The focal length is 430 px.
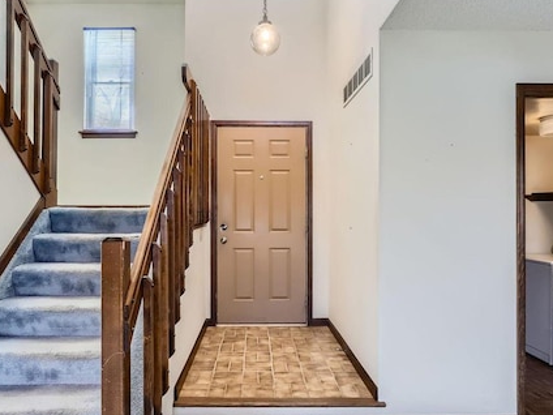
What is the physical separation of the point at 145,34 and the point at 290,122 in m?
2.02

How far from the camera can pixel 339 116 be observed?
13.1ft

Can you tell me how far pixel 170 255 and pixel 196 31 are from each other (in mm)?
3078

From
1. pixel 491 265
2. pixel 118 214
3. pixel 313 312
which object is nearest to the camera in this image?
pixel 491 265

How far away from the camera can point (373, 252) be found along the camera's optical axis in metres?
2.77

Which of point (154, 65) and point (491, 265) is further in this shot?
point (154, 65)

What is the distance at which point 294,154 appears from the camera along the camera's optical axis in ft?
14.9

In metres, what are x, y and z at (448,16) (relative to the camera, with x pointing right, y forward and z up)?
(0.95, 2.50, 1.06)

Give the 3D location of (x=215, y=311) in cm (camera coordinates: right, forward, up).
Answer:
(-63, 442, -108)

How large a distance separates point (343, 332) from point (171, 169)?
2226mm

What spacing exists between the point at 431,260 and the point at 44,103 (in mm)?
2958

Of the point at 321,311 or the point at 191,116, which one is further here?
the point at 321,311

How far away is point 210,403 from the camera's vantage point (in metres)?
2.59

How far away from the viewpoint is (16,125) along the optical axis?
112 inches

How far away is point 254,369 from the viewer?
10.3 feet

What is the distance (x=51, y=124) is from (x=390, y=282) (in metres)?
2.75

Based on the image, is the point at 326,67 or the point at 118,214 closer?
the point at 118,214

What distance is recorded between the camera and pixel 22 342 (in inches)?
89.7

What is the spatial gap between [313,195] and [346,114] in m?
1.06

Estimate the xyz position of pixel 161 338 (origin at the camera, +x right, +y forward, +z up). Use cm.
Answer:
(-54, 198, -62)

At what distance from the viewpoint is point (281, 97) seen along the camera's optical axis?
4.53m

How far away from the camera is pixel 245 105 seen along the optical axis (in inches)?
177

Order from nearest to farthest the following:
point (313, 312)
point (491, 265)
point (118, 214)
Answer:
point (491, 265) → point (118, 214) → point (313, 312)
